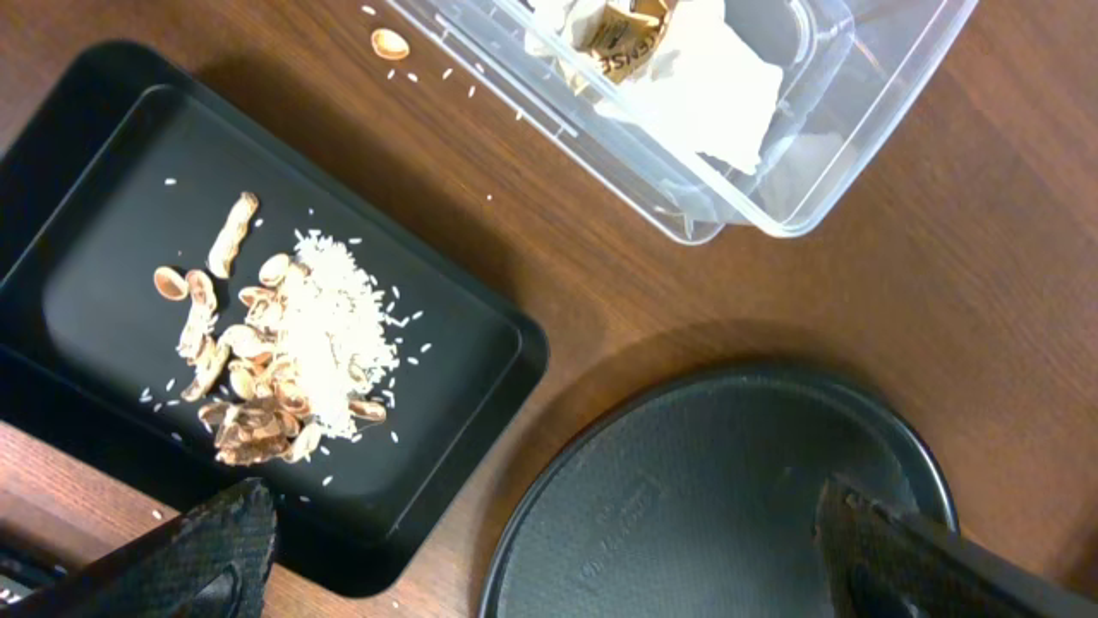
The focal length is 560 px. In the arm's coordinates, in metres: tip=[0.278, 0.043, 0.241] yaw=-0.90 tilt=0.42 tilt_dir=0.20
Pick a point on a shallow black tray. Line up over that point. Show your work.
Shallow black tray: at (131, 129)
Where the gripper would land: (466, 329)
Error right in the image ≈ -0.178 m
Error up in the image ≈ 0.110 m
Image right, in the arm's axes = (cos(yaw), sin(yaw)) = (cos(-0.90), sin(-0.90)) = (0.622, -0.783)
Image up, in the arm's axes = (-sin(yaw), cos(yaw)) = (0.783, 0.622)
Move = error right × image right + error up × image up = -0.178 × (0.622, -0.783) + 0.110 × (0.783, 0.622) = (-0.025, 0.208) m
Goal = tip + move = (0.278, 0.043) + (-0.025, 0.208) = (0.253, 0.251) m
Distance to move = √((-0.025)² + 0.208²) = 0.209 m
Already lined up (within 0.02 m)? 0.209 ≥ 0.02, so no
